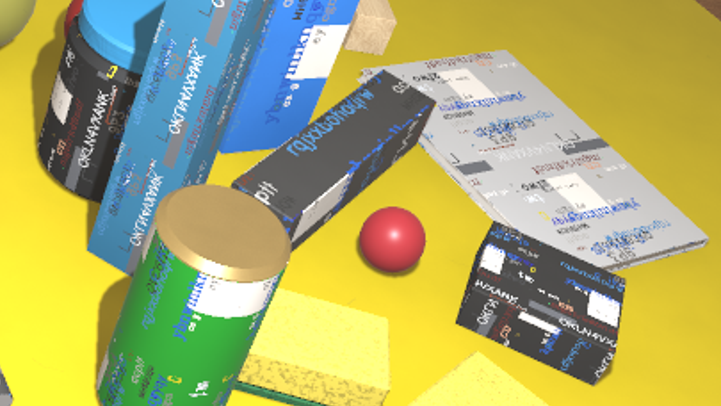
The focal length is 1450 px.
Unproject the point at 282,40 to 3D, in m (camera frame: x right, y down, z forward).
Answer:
(-0.047, -0.099, 0.881)

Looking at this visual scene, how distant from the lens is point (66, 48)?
0.808 meters

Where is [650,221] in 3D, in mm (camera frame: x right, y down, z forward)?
(197, 13, 1023)

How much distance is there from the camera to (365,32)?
1.073m

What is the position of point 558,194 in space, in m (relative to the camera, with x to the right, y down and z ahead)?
(0.133, -0.005, 1.008)

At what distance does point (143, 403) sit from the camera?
0.697 meters

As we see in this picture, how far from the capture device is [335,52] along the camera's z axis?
91.5 cm

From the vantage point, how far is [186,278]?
650mm

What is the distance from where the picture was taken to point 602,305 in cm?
89.1

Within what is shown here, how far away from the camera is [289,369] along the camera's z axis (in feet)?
2.480

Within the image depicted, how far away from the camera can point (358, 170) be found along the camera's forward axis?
0.902m

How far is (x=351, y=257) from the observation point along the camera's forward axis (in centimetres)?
88.9
